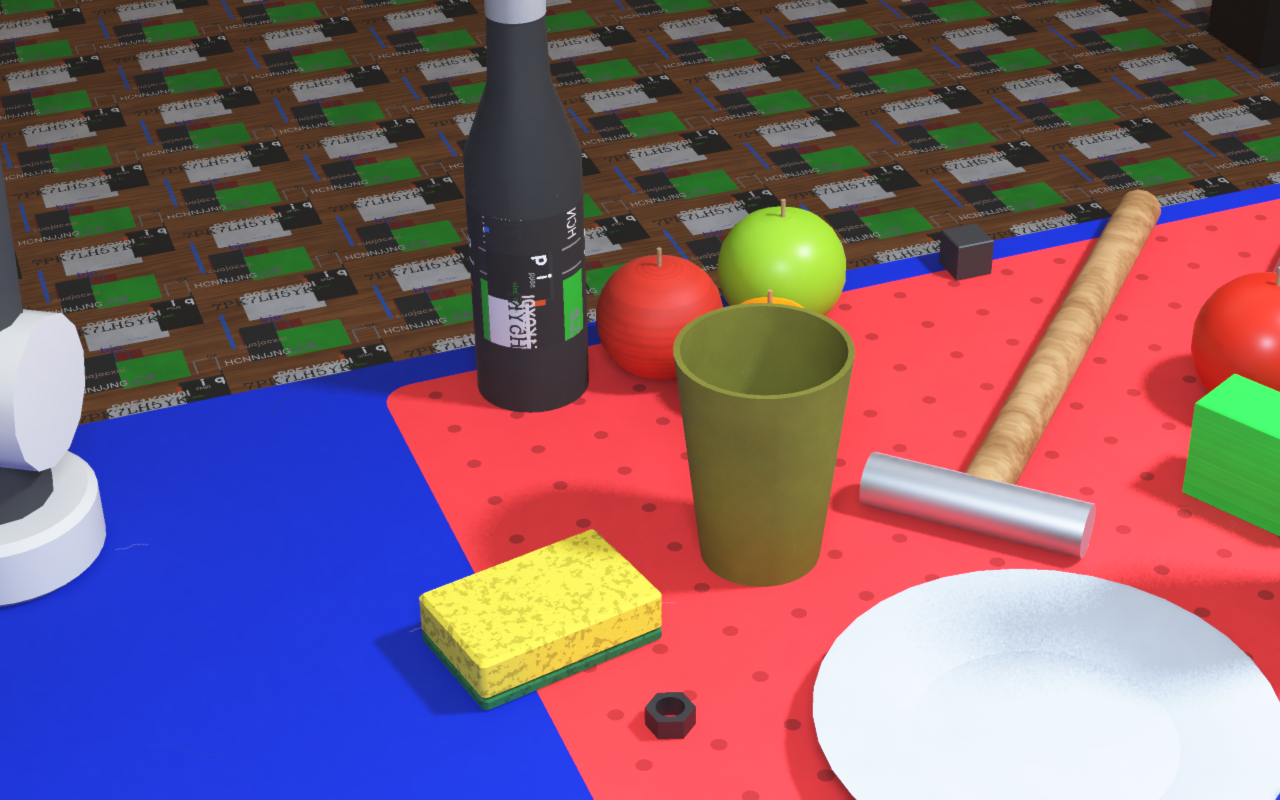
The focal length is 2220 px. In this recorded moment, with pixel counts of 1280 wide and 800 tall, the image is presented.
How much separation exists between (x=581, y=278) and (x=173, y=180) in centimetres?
165.6

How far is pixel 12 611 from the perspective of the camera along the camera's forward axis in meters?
1.038

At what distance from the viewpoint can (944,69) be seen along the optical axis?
2.934 meters

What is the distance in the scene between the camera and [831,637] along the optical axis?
1.013 meters

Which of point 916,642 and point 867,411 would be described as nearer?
point 916,642

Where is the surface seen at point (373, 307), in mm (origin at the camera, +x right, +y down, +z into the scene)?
(-293, -102, 2443)

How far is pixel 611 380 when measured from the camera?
3.925 feet

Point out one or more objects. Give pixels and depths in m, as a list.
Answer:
- cup [762,439]: 0.986 m
- cube [966,252]: 1.270 m

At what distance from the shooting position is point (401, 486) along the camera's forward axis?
1.117 meters

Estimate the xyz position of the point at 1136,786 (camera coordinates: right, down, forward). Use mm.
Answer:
(206, 160, 923)

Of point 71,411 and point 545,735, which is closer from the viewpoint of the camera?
point 545,735

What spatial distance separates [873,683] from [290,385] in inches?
15.43

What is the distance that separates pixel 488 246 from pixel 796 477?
220mm

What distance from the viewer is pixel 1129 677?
3.216ft

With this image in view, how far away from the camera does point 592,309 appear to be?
2.433m

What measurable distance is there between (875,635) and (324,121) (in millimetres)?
1964

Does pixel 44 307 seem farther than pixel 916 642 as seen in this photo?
Yes

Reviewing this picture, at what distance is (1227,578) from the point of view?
3.428ft
